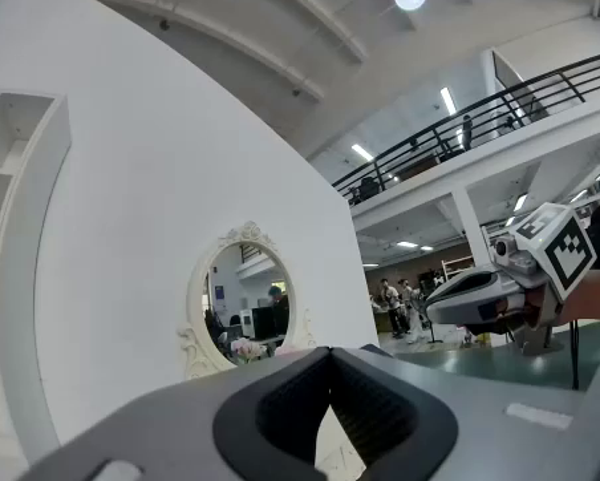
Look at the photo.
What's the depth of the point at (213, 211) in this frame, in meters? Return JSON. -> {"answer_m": 0.914}
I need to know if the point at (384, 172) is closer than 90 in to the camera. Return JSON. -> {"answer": false}
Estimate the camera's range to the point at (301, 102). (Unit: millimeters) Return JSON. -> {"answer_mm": 4639}
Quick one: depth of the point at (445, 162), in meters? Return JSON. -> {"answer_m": 2.606}
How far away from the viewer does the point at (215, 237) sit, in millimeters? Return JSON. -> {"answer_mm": 884}
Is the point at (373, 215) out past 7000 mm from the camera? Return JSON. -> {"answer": false}
